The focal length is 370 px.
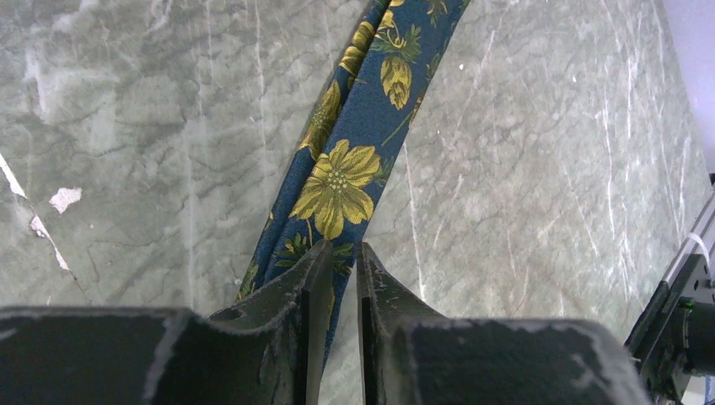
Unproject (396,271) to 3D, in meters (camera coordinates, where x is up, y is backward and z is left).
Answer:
(-0.032, -0.177, -0.019)

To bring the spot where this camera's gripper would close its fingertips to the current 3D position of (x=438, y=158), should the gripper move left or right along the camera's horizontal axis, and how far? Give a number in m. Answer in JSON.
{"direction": "right", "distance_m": 0.051}

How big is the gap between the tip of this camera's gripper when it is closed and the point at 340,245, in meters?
0.007

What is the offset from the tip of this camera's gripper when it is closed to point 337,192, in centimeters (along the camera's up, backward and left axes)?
(2.3, -0.7, 0.2)

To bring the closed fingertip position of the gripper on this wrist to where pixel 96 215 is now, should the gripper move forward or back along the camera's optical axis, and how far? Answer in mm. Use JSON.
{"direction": "back", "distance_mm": 34}

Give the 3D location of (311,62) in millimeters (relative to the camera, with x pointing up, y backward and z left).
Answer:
(63, -162, 20)

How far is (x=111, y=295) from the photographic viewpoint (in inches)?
4.54

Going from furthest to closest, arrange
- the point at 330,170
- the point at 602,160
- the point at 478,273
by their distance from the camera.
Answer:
the point at 602,160 > the point at 478,273 > the point at 330,170

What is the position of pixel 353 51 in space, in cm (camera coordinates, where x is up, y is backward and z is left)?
(7.2, -17.1, 0.1)

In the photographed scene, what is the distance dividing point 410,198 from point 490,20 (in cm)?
14.1

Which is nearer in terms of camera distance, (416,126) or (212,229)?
(212,229)

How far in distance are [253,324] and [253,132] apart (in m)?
0.094

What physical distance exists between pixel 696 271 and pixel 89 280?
0.500m

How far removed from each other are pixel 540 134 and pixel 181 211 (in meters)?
0.234

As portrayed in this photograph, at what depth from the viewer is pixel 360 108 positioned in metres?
0.165

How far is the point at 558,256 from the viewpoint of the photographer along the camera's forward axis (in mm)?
253

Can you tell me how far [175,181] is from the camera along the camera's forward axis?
128 millimetres

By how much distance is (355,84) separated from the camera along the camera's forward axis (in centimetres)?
16.5

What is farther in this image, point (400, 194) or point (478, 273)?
point (478, 273)

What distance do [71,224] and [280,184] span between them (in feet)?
0.230

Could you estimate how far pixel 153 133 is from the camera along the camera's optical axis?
12.6cm

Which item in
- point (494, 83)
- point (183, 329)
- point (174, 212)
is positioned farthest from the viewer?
point (494, 83)

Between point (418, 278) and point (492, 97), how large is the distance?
0.417 ft

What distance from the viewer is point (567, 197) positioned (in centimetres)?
26.7

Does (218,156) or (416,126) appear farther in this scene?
(416,126)

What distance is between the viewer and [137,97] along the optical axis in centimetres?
12.4

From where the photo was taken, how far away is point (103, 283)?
4.51 inches
